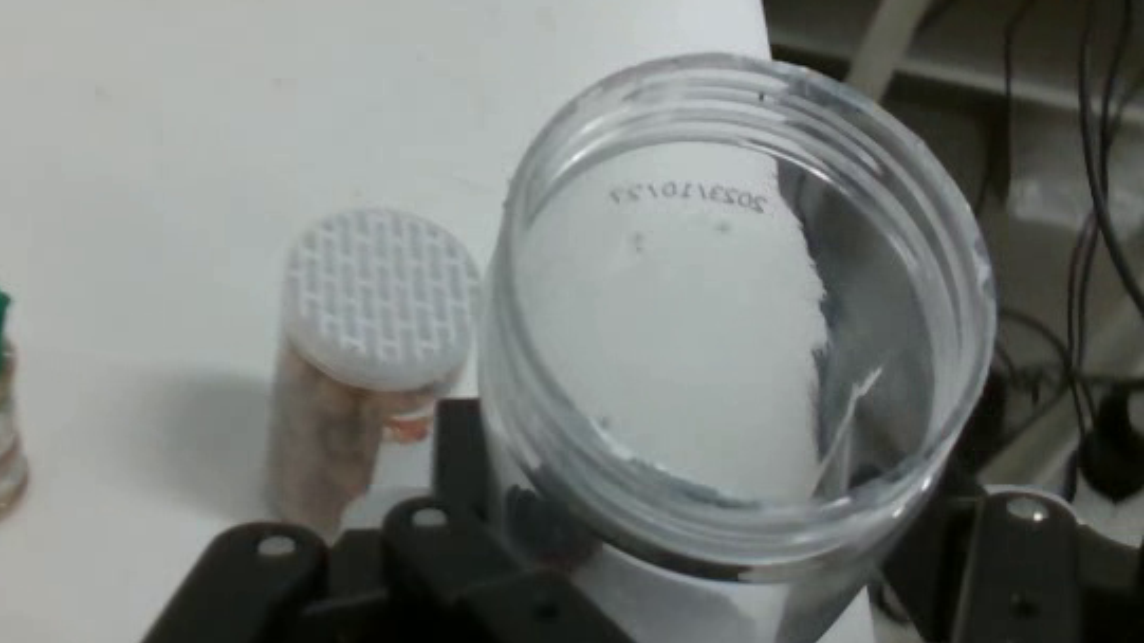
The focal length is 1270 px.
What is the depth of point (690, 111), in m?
0.185
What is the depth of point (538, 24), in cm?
69.9
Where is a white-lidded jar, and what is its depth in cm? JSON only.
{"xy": [379, 282], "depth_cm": 40.1}
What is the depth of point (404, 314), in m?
0.394
